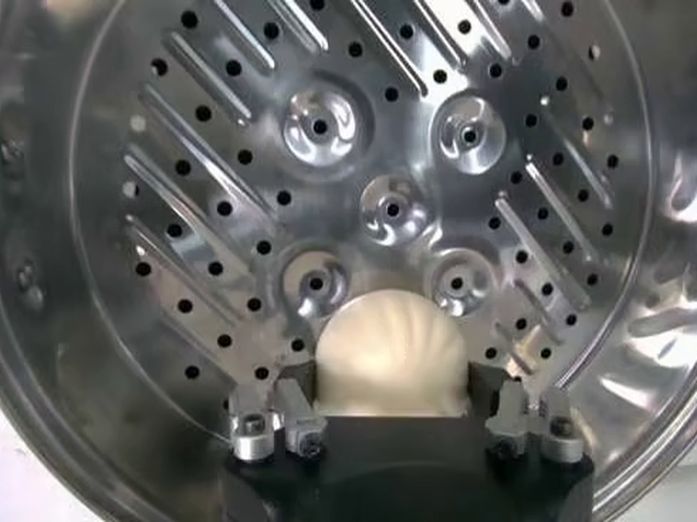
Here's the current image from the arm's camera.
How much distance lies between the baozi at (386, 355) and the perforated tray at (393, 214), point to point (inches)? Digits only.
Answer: 2.7
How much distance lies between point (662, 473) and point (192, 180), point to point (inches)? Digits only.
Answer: 9.4
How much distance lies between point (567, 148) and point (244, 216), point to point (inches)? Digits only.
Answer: 6.4
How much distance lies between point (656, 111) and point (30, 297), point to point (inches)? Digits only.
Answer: 11.1
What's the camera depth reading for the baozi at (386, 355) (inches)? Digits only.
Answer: 8.6
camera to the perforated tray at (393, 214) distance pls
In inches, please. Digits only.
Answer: 9.0
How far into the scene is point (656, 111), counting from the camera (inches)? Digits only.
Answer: 8.9
